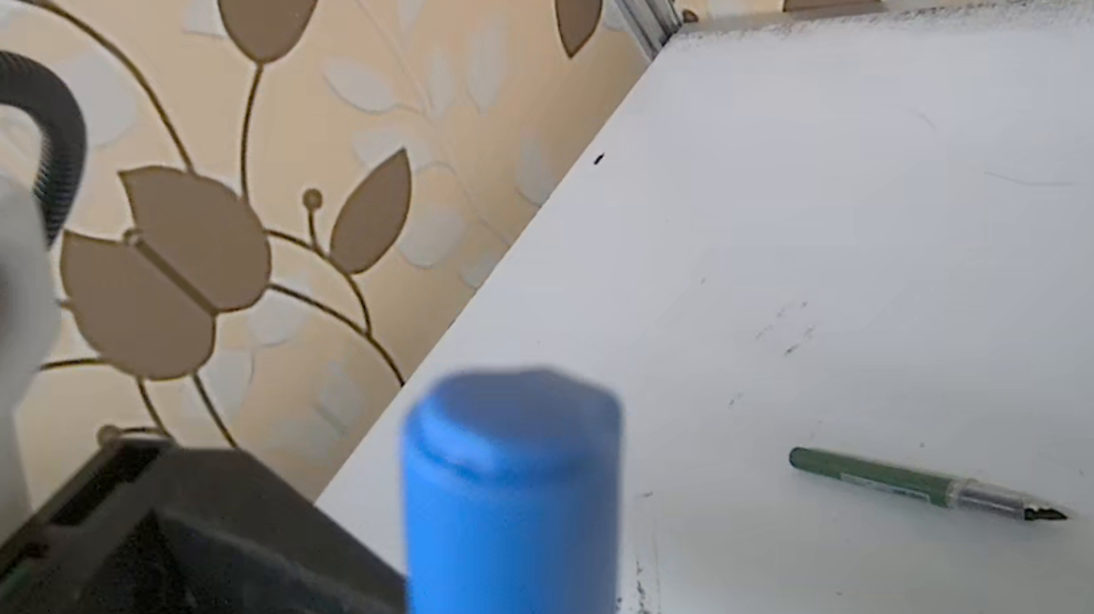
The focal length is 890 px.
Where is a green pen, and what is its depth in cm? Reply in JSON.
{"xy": [920, 484], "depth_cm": 39.4}
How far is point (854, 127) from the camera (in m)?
0.587
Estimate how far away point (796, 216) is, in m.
0.566
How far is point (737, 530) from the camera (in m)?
0.444
